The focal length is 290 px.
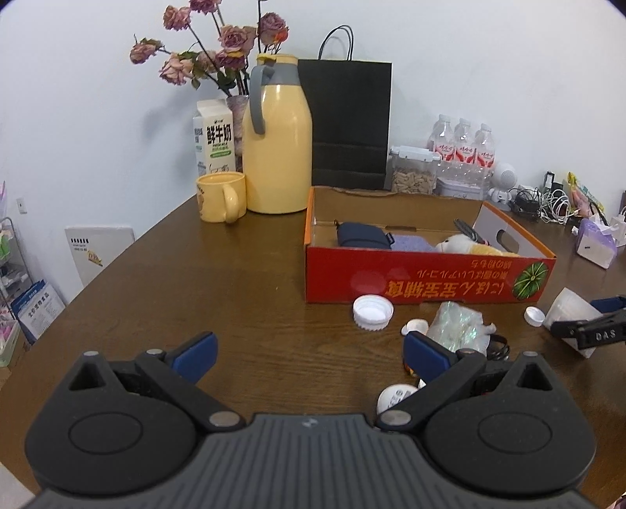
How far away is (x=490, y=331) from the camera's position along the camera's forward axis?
211mm

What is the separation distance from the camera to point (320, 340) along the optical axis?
0.271 metres

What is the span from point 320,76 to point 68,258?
4.182 feet

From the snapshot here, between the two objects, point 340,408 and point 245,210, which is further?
point 245,210

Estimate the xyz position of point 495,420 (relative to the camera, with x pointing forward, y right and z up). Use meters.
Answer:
(0.051, 0.043, -0.037)

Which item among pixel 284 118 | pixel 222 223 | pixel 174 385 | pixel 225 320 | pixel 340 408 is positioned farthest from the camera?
pixel 222 223

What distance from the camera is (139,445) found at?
1.73 inches

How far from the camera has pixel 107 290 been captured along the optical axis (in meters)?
0.324

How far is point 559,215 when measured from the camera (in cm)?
63.1

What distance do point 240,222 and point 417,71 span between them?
1.918 feet

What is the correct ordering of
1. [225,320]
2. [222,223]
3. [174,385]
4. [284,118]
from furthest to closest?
[222,223], [284,118], [225,320], [174,385]

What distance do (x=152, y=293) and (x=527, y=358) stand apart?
0.371 metres

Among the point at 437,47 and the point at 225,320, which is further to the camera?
the point at 437,47

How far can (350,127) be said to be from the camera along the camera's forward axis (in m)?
0.597

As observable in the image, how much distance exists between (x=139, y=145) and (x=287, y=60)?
584mm

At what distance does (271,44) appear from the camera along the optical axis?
0.434 meters

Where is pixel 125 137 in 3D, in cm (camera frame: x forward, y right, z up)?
(73.6, -59.6, 40.1)

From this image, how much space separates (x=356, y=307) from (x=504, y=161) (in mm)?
732

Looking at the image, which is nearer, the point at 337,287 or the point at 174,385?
the point at 174,385

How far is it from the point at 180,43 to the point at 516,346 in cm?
98.7

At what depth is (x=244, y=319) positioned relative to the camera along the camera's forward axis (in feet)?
0.961

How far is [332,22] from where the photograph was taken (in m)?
0.555

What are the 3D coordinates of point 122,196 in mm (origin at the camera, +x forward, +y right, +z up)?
(838, -652, 226)
